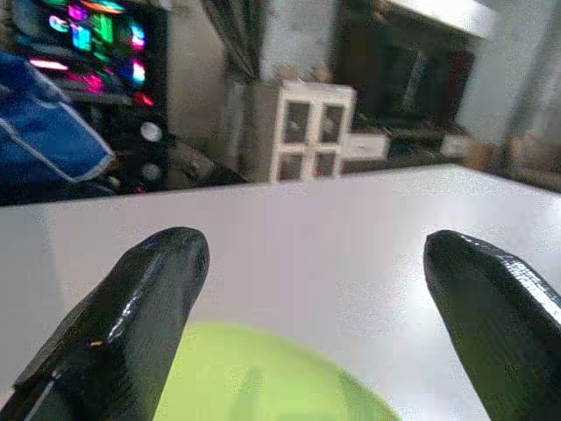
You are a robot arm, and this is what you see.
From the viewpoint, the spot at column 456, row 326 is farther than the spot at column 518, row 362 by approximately 2.1 cm.
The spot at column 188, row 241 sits 9.1 cm from the camera.
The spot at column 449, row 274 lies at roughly 9.0 cm from the camera.
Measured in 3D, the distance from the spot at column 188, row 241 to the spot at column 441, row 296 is 6.8 cm.
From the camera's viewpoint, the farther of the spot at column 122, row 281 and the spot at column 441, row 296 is the spot at column 441, row 296.
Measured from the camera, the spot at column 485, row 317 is 7.6 cm away.
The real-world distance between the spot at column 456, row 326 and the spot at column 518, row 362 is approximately 2.1 cm.
